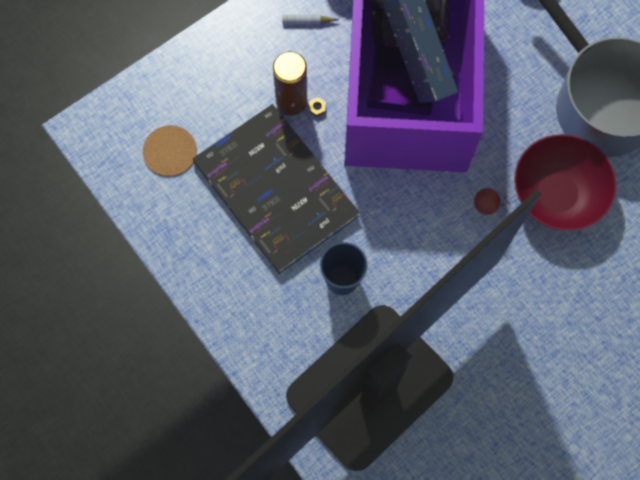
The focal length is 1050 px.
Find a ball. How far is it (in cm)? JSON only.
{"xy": [487, 201], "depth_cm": 165.3}
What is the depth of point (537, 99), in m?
1.748
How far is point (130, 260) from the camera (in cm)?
244.6
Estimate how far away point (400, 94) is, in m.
1.744
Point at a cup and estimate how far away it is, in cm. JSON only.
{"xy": [343, 267], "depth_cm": 166.1}
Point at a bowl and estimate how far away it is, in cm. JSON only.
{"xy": [566, 181], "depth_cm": 170.3}
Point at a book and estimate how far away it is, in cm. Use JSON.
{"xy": [276, 188], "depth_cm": 167.9}
